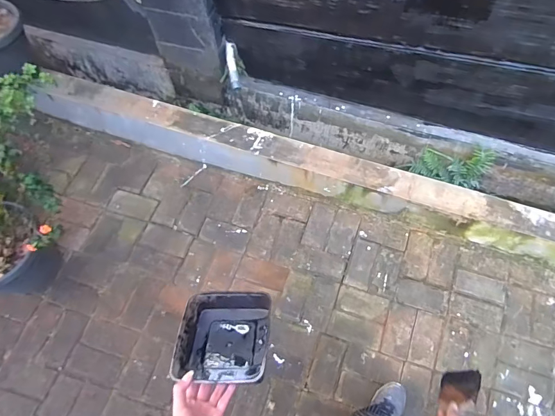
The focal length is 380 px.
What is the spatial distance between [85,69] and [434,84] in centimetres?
185.6

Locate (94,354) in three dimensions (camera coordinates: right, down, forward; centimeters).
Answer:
(-67.9, 55.0, 141.6)

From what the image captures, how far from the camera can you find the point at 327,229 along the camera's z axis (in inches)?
64.30

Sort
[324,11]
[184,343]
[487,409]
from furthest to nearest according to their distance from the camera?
[324,11]
[487,409]
[184,343]

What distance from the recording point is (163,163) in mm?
1829

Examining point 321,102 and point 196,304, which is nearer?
point 196,304

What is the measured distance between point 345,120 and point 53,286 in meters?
1.464

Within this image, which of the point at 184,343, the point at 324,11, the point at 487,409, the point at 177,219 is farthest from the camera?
the point at 177,219

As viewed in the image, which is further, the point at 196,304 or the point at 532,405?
the point at 532,405

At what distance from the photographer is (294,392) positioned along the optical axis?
1334mm

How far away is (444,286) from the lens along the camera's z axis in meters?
1.510

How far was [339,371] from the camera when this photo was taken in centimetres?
137.0

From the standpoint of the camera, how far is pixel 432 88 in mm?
1603

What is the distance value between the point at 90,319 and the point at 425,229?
141.7cm

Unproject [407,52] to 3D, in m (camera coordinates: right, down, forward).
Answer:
(0.516, -0.607, 1.513)

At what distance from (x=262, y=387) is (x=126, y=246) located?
0.814 metres

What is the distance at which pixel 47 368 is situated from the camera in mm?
1380

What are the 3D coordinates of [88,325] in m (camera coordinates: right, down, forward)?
(-0.719, 0.456, 1.463)

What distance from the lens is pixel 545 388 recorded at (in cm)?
130.4

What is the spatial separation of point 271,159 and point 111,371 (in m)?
1.019

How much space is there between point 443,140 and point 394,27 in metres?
0.581

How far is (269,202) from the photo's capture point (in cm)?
171.4
